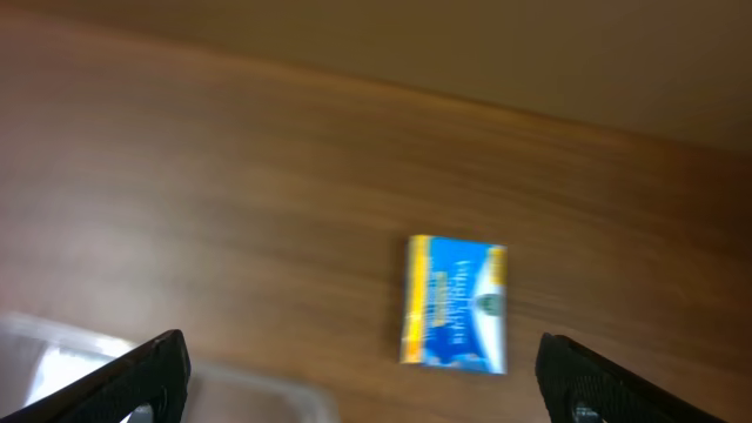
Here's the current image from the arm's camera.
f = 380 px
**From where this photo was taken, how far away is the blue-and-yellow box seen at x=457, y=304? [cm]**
It's roughly 33.3 cm from the lens.

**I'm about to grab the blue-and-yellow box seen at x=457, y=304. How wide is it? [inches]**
The blue-and-yellow box seen at x=457, y=304: about 3.5 in.

